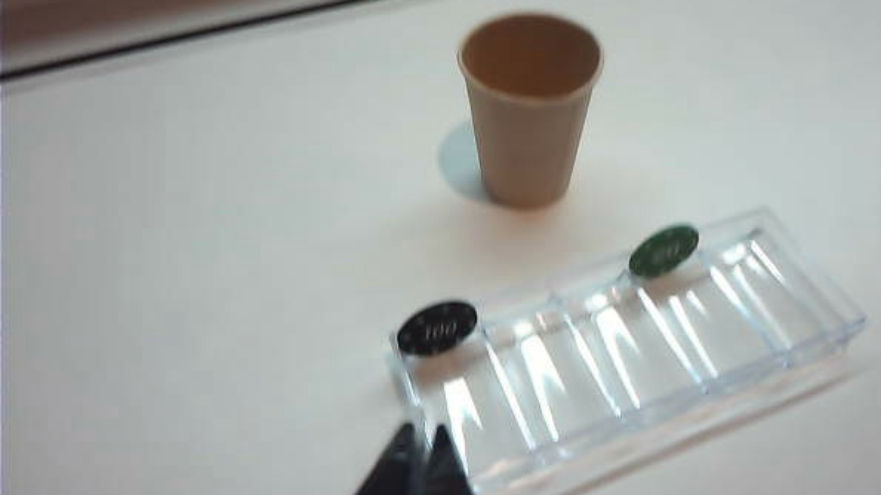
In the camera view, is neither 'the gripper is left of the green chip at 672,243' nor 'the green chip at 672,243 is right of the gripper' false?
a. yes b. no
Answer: a.
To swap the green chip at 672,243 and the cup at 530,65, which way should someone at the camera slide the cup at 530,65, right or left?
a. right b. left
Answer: a.
